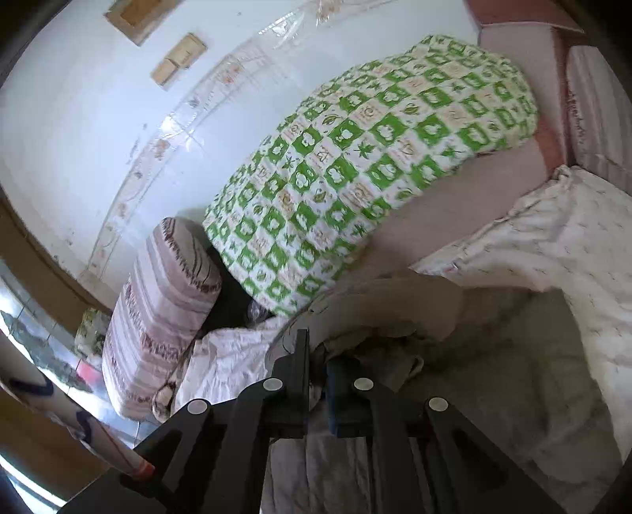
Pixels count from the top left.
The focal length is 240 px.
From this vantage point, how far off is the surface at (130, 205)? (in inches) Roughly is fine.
Maybe 26 inches.
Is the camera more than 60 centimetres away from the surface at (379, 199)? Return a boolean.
False
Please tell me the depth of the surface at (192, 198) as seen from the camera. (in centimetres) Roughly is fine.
Around 66 centimetres.
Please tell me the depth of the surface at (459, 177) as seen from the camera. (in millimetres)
Maybe 343 millimetres.
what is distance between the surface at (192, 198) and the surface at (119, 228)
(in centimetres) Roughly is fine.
Straight line: 38 centimetres.
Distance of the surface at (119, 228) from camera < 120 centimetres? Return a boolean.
True
